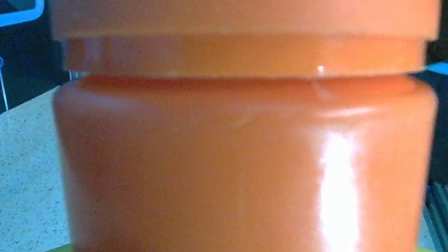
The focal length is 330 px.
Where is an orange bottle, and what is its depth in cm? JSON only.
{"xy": [248, 126], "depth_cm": 4.3}
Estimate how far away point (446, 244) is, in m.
0.486
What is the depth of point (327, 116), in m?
0.044
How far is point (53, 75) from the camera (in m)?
0.632
